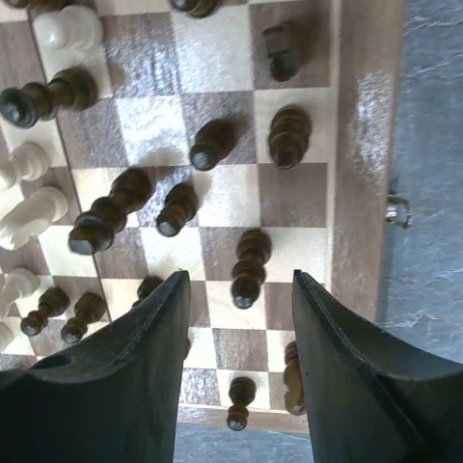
Is the checkered wooden board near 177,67 still farther away than 12 centimetres along the line the tool tip is pointing? (Y/N)
Answer:
N
Distance of the small dark pawn near 30,105 from the gripper fingertips?
Answer:
9.2 centimetres
The checkered wooden board, left or right of the fingertips, and how much?
Answer:
2.5 centimetres left
